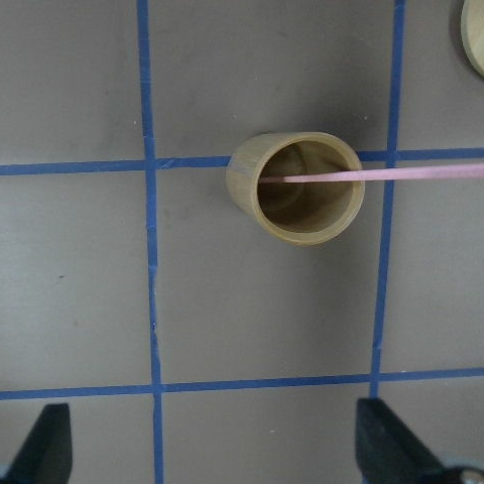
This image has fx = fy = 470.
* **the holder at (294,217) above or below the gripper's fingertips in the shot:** above
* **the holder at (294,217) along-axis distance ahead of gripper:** 26.4cm
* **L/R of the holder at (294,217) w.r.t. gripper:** right
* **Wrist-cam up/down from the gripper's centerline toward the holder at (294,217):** up
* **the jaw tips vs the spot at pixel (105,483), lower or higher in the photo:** higher
